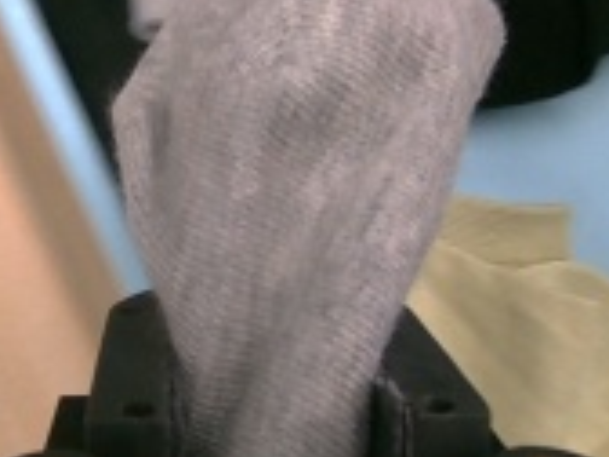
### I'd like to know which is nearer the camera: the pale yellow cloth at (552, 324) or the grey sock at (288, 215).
The grey sock.

